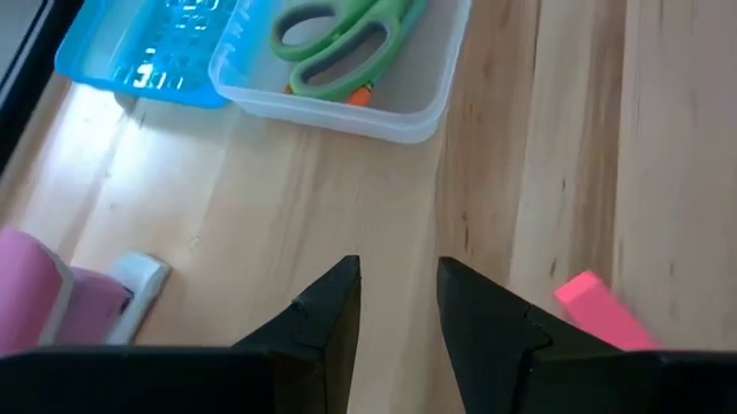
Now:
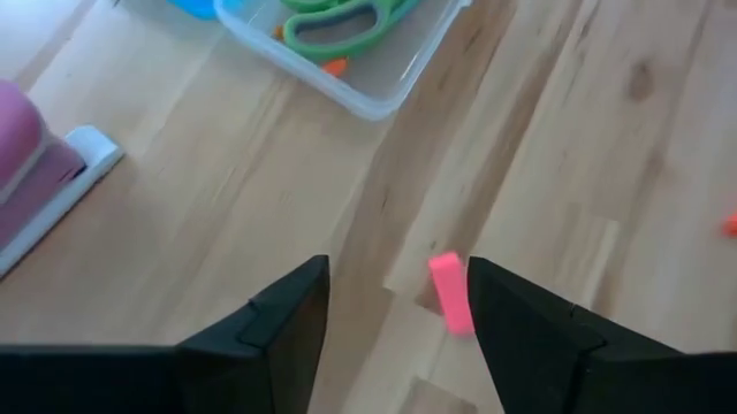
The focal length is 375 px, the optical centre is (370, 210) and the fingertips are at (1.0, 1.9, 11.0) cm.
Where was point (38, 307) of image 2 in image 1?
out of view
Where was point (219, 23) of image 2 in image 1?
[231, 104]
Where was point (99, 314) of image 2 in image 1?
out of view
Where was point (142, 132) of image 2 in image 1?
[183, 241]
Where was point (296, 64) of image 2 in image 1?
[316, 110]
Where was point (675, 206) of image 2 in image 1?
out of view
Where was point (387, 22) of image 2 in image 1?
[399, 28]
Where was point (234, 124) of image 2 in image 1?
[270, 201]
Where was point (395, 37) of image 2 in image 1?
[416, 43]
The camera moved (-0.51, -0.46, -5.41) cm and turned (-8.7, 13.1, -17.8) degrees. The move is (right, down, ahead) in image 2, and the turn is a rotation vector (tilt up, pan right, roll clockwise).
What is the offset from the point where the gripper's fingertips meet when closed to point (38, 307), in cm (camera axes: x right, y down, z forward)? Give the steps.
Same point in image 1: out of view, so can't triangulate
Depth by eye ≈ 22.9 cm
Right of the camera ≈ -20.6 cm
Down from the camera ≈ 6.0 cm
Offset = (right, down, depth) − fingertips = (-20.6, 6.0, 22.9) − (1.0, 1.9, 11.0) = (-21.6, 4.1, 11.9) cm
Between the fingers? no
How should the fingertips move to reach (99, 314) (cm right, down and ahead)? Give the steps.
Same point in image 1: out of view, so can't triangulate
Depth by eye ≈ 23.1 cm
Right of the camera ≈ -17.0 cm
Down from the camera ≈ 6.5 cm
Offset = (right, down, depth) − fingertips = (-17.0, 6.5, 23.1) − (1.0, 1.9, 11.0) = (-18.0, 4.6, 12.1) cm
Between the fingers? no
